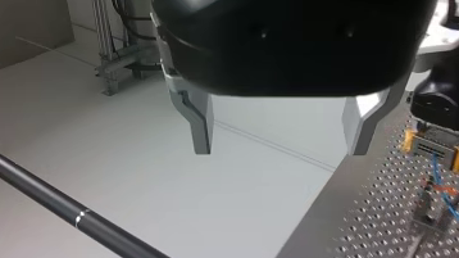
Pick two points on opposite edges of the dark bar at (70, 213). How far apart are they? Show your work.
Real size ≈ 2.8 cm
Endpoints: (66, 220), (77, 202)
Apparent size = √((77 - 66)² + (220 - 202)²) = 21 px
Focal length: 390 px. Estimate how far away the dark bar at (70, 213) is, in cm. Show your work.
Distance from the camera = focal length × real size / apparent size = 390 × 2.8 / 21 = 52.0 cm
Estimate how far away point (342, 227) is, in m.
0.51
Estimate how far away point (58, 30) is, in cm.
240.8
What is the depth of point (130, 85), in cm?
216.9
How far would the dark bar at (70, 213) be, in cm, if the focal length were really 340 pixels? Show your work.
Distance from the camera = focal length × real size / apparent size = 340 × 2.8 / 21 = 45.3 cm
